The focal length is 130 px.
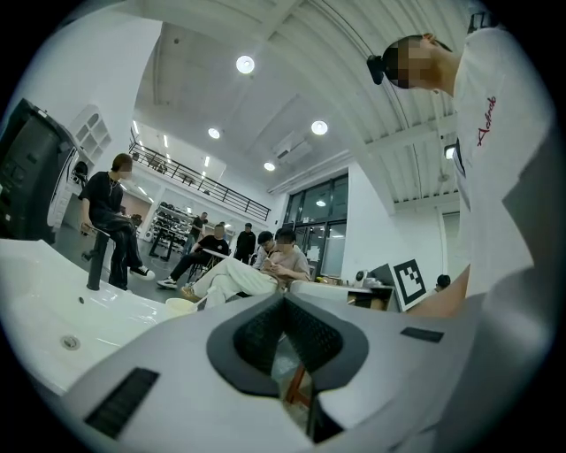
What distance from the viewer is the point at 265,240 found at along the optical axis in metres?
1.655

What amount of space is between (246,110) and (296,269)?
18.666 feet

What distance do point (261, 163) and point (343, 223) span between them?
499.3cm

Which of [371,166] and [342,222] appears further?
[342,222]

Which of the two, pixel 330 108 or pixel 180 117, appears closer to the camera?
pixel 330 108

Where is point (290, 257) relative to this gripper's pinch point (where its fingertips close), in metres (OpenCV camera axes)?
(0.075, 0.279, 1.197)

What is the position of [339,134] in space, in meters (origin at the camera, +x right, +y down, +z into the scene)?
(0.689, -1.100, 1.362)

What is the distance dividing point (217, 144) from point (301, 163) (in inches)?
165.26

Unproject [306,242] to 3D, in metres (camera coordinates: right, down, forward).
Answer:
(0.908, 0.679, 4.916)

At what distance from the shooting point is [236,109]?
398.2 centimetres

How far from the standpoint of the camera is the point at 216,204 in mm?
5514

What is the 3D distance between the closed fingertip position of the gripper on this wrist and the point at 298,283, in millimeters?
57

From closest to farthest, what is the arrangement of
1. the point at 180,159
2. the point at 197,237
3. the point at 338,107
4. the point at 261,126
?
the point at 338,107, the point at 197,237, the point at 261,126, the point at 180,159

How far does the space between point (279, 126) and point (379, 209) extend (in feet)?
14.862

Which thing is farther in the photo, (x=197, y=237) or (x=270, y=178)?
(x=270, y=178)

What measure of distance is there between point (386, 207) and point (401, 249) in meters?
0.960

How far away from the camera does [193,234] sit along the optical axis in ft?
12.536

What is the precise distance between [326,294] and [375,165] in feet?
7.286

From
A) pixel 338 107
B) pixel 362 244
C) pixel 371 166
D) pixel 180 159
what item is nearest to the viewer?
pixel 338 107

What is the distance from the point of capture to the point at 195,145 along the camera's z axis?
5.183 meters

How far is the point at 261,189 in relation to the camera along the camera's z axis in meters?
7.122

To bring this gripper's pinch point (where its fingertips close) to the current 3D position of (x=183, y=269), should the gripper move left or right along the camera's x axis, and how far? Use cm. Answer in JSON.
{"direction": "left", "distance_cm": 135.6}

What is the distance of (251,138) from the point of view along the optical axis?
5263 millimetres

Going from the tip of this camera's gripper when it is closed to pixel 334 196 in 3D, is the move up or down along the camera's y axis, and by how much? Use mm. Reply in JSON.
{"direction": "up", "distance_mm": 1095}

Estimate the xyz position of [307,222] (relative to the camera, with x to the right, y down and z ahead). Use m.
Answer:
(0.989, -0.089, 5.186)

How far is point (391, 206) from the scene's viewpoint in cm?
241.7

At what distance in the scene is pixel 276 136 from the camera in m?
4.958
